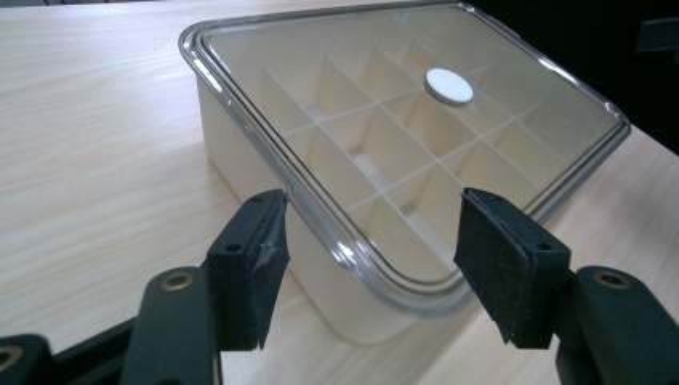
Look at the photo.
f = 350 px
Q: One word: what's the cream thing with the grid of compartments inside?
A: Box
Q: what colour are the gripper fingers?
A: Black or very dark grey
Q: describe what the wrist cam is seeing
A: A cream storage box with a grid of compartments sits on a light wood-grain surface, covered by a clear lid with a round white piece on top. Two dark gripper fingers are in the foreground, near the closest corner of the box. The background at the top right is dark.
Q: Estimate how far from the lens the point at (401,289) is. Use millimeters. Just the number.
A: 130
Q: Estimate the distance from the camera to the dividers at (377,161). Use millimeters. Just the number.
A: 280
